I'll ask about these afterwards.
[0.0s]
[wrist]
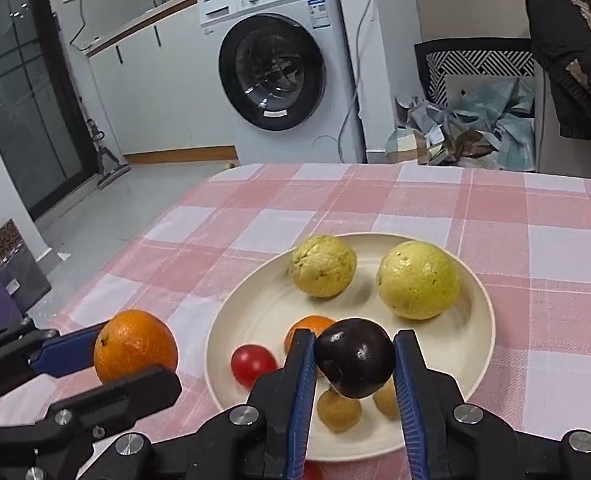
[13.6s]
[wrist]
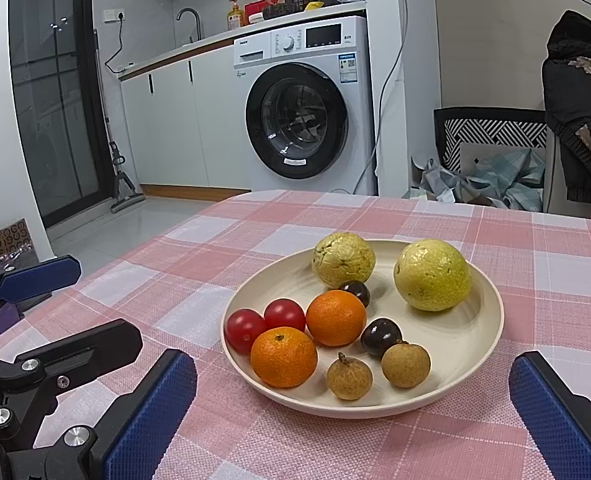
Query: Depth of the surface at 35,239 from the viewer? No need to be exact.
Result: About 145 centimetres.
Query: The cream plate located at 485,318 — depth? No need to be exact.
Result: Approximately 24 centimetres.
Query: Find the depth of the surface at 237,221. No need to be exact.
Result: I'd estimate 54 centimetres.
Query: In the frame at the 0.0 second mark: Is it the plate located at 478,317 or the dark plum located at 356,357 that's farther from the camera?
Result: The plate, by depth.
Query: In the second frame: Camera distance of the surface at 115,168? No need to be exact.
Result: Depth: 255 centimetres.
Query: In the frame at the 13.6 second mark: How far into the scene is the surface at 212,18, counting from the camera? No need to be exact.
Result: About 253 centimetres from the camera.
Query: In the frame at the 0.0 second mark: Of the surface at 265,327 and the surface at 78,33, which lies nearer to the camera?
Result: It looks like the surface at 265,327 is nearer.
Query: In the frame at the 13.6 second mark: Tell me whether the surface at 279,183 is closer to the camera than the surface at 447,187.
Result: Nope
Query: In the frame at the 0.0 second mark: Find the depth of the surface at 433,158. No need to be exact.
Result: That's 130 centimetres.
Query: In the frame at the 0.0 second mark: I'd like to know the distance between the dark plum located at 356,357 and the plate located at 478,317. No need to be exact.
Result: Best guess: 16 centimetres.
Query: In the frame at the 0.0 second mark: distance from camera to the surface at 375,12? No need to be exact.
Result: Estimated at 120 centimetres.
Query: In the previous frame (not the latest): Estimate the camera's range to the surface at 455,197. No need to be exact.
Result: It's about 39 centimetres away.
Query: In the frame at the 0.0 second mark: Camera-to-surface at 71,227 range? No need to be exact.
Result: Approximately 202 centimetres.
